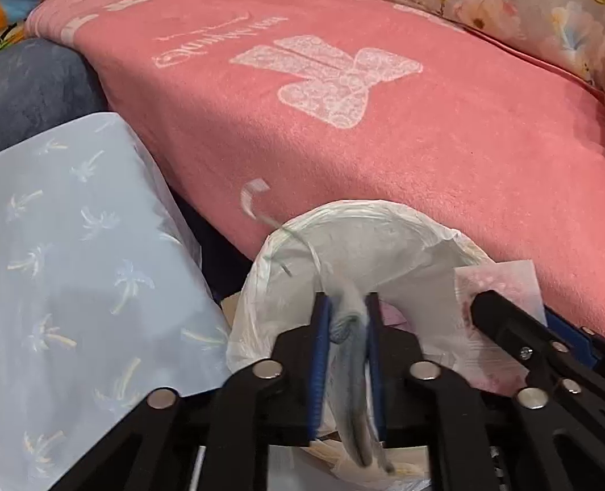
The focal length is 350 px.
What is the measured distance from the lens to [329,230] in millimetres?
335

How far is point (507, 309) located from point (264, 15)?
26.40 inches

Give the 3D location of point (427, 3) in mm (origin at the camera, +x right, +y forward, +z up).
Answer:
(308, 705, 631)

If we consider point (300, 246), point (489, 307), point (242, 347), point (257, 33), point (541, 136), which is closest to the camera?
point (489, 307)

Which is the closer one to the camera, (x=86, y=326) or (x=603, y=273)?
(x=86, y=326)

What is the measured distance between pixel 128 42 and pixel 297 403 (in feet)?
1.998

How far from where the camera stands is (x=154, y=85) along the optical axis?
43.1 centimetres

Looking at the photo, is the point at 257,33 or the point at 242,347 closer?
the point at 242,347

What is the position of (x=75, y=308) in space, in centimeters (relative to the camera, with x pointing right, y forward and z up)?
(-19.4, 24.8, -5.7)

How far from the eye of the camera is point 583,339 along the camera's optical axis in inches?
4.44

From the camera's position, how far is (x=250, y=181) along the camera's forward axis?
1.408 ft

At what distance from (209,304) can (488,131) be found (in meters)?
0.402

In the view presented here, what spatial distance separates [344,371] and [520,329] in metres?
0.070

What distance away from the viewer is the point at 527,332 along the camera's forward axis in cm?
11.2

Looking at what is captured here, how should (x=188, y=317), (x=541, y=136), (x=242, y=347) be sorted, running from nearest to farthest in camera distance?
(x=242, y=347) < (x=188, y=317) < (x=541, y=136)

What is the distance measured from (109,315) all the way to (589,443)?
29.8cm

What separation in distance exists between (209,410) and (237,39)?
0.551 m

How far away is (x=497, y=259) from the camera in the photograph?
300mm

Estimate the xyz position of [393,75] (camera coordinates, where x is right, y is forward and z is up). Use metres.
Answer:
(0.130, 0.461, 0.252)

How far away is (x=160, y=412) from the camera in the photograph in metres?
0.068

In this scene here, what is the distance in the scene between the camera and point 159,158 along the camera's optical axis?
1.744ft

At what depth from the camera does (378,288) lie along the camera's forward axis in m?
0.410

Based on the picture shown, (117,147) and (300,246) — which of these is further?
(117,147)
